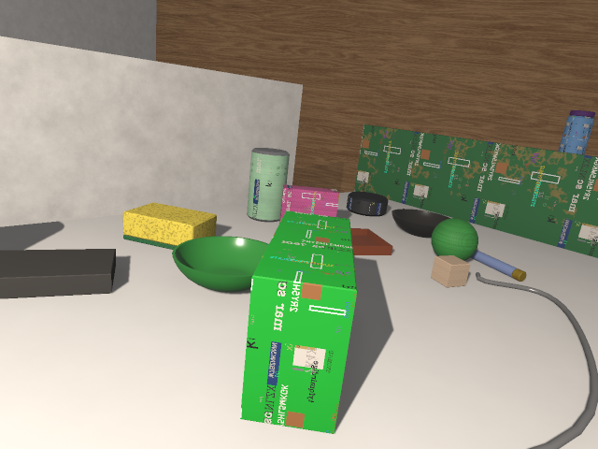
range to the sponge at (166,224): 0.541 m
the can at (266,183) depth (from camera): 0.700 m
distance from the can at (266,183) to the box at (300,324): 0.472 m
